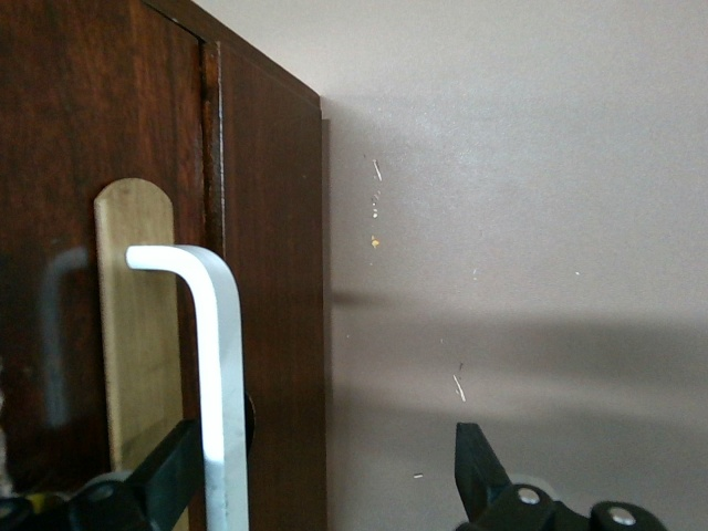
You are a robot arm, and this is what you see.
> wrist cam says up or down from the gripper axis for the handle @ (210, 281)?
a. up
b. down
a
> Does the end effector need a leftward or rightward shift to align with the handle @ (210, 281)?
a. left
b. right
a
